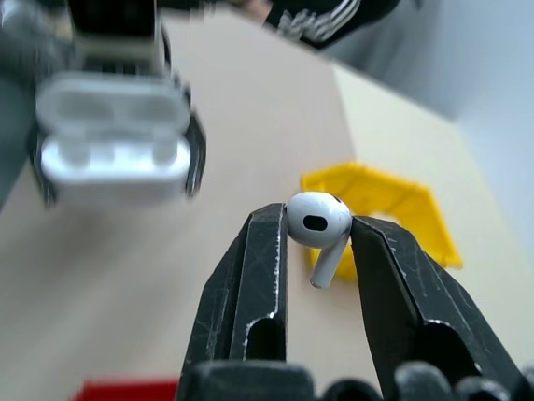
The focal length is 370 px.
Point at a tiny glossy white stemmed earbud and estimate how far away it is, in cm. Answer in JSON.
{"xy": [320, 221], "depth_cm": 9.9}
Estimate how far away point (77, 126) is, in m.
0.136
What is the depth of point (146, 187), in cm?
15.1
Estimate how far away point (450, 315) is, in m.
0.061
